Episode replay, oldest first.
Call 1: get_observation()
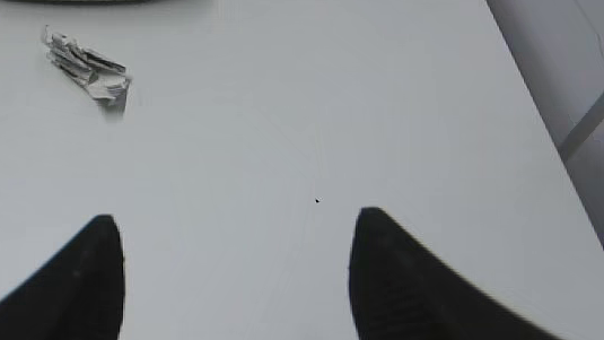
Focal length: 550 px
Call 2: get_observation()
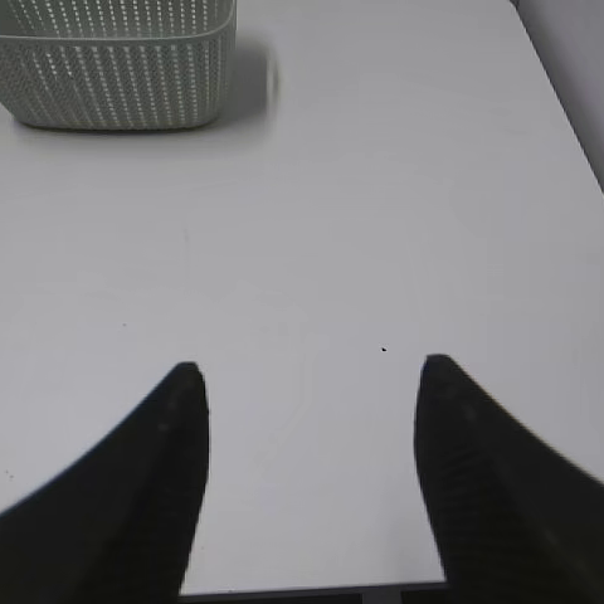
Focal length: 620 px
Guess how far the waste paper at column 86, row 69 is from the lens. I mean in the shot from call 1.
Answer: 43.5 cm
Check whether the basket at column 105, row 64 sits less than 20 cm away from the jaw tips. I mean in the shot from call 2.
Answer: Nope
